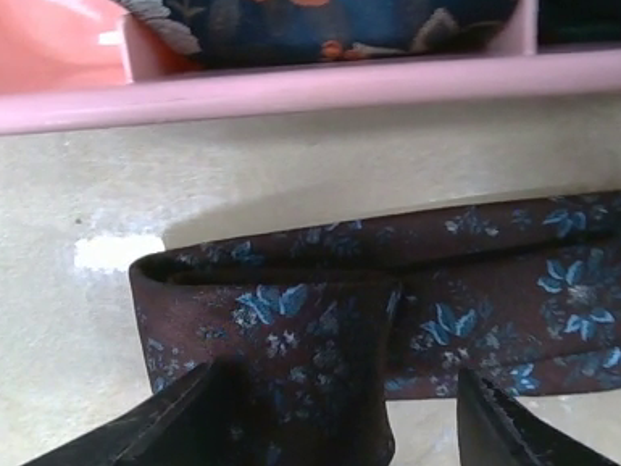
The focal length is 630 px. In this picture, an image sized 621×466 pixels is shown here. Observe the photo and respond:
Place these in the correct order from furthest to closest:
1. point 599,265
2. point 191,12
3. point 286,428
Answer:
point 599,265 → point 286,428 → point 191,12

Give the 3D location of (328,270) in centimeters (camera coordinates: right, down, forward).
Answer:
(0.5, 1.0, 17.4)

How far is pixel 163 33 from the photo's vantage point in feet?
0.333

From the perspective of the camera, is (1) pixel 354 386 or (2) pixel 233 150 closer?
(1) pixel 354 386

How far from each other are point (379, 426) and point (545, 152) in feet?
0.293

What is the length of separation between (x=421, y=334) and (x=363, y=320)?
44 millimetres

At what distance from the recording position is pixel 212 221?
18.3 cm

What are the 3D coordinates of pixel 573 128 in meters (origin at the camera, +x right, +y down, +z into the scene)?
(0.073, -0.029, 0.171)

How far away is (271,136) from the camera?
17.6 cm

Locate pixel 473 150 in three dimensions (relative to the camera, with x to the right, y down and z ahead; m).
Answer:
(0.046, -0.023, 0.174)

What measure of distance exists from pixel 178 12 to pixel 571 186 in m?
0.123

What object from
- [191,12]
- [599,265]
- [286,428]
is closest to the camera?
[191,12]

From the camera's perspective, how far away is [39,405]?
202 millimetres

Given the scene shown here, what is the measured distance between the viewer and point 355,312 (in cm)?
13.6

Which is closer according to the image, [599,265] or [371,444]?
[371,444]

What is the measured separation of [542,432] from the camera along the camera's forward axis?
96 millimetres

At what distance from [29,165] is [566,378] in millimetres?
165

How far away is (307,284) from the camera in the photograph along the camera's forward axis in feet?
0.443

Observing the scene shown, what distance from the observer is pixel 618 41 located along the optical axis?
10.1 centimetres

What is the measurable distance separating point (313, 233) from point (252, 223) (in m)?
0.018

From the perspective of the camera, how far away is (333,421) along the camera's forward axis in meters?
0.134

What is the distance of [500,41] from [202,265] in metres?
0.108

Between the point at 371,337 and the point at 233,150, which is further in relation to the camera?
the point at 233,150
